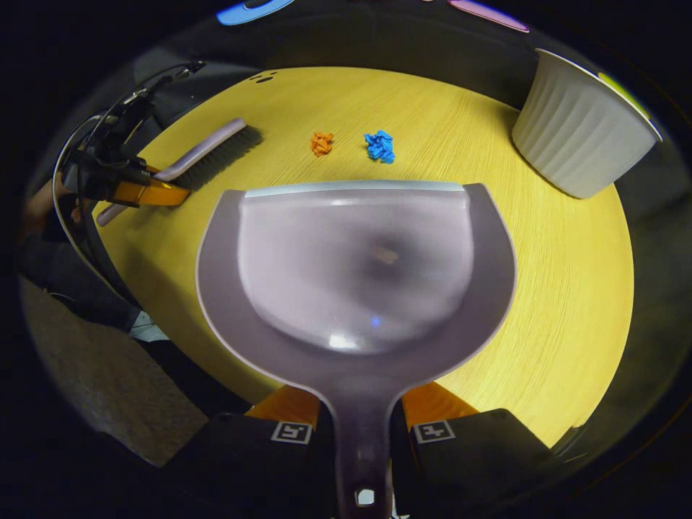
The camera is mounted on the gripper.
Is distance camera to the dustpan @ 357,274 smaller than 0.095 meters?
A) No
B) Yes
=> A)
What's the camera depth reading for the spot at pixel 170,282?
A) 0.461 meters
B) 0.231 meters
C) 0.922 meters
=> B)
depth of the spot at pixel 204,268
A) 0.076 meters
B) 0.140 meters
C) 0.256 meters
D) 0.470 meters
=> B)
Need the closer of the spot at pixel 445,297 and the spot at pixel 414,132 to the camera.
A) the spot at pixel 414,132
B) the spot at pixel 445,297
=> B)
does the spot at pixel 481,270 sit further than 0.079 meters away from the lens
A) Yes
B) No
=> A)
distance the spot at pixel 485,375 and the spot at pixel 445,297
A) 0.116 meters
B) 0.063 meters
=> A)
